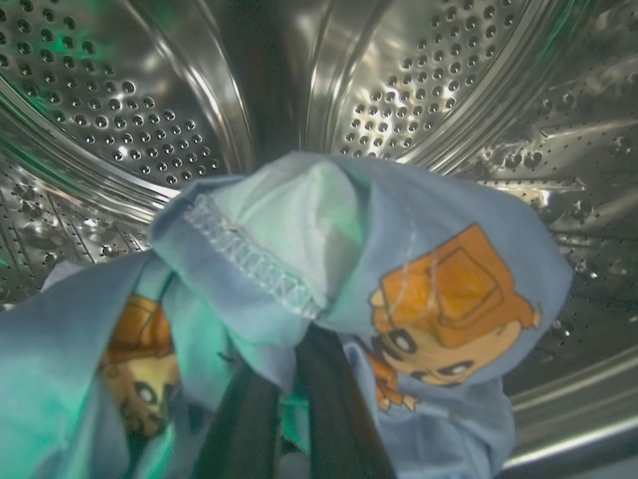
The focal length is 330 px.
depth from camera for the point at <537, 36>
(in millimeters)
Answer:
around 247 millimeters
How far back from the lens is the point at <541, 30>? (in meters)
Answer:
around 0.243 meters
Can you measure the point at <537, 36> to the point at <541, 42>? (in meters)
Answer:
around 0.005 meters
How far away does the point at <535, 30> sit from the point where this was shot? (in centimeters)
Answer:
around 24.6 centimeters
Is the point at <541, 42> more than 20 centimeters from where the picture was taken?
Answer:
yes
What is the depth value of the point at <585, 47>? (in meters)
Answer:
around 0.224 meters
